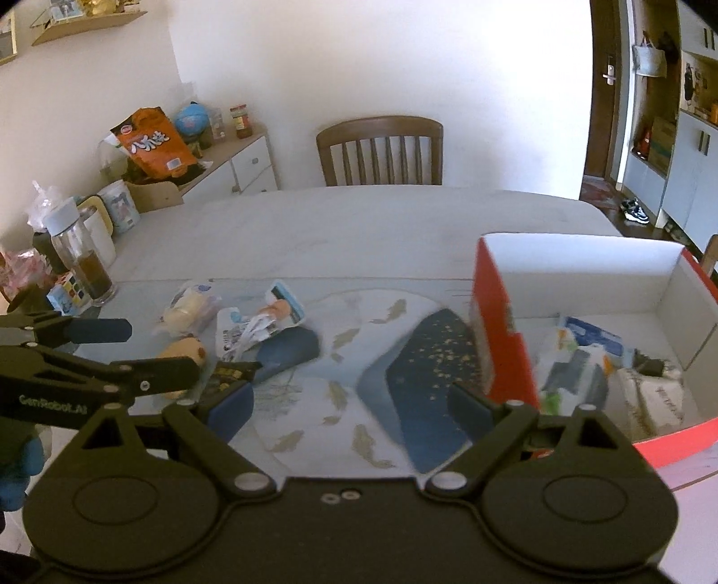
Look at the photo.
### I'd like the distance from the camera to the spot at 603,365.
A. 115 mm B. 29 mm C. 58 mm D. 229 mm
D

### What distance is the spot at 181,183 from the camera at?
A. 2930 mm B. 5603 mm C. 801 mm D. 1532 mm
C

### please estimate depth for the spot at 606,306
A. 313 mm B. 582 mm C. 1082 mm D. 169 mm
A

### Tell me which of the spot at 289,463 and the spot at 396,59 sits nearer to the lens.
A. the spot at 289,463 B. the spot at 396,59
A

### Which object lies further away from the lens, the spot at 224,50 or the spot at 279,446?
A. the spot at 224,50 B. the spot at 279,446
A

### If I drew a straight line from the spot at 603,365 to the spot at 606,306, how long would it be?
A. 129 mm B. 31 mm C. 50 mm D. 80 mm
A

### need distance the spot at 279,446 to the spot at 181,183
A. 811 mm B. 1310 mm
A

### What distance separates the spot at 289,463 from the spot at 224,50?
A. 2751 mm B. 1398 mm
B

